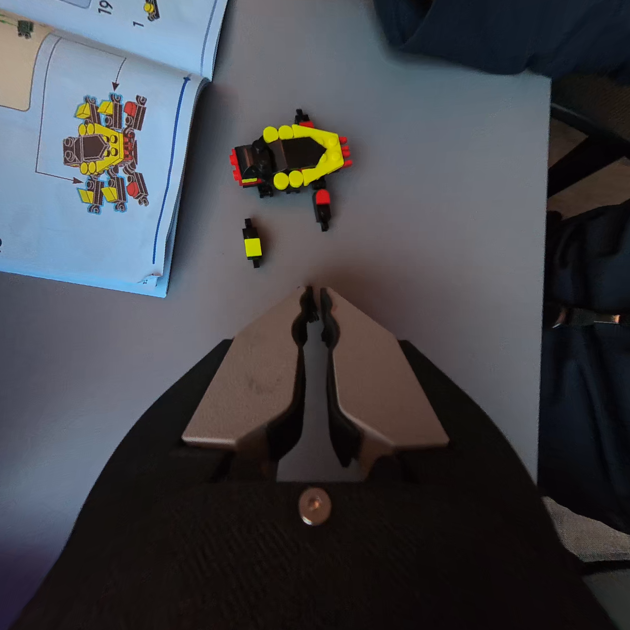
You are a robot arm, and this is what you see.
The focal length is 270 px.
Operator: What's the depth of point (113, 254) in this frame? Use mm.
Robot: 135 mm
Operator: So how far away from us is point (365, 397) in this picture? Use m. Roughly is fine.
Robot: 0.07 m
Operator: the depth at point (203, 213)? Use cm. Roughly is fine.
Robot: 15 cm
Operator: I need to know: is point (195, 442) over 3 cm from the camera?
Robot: yes
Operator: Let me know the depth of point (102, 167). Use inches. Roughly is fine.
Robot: 5 in
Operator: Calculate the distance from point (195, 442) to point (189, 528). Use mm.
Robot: 20 mm
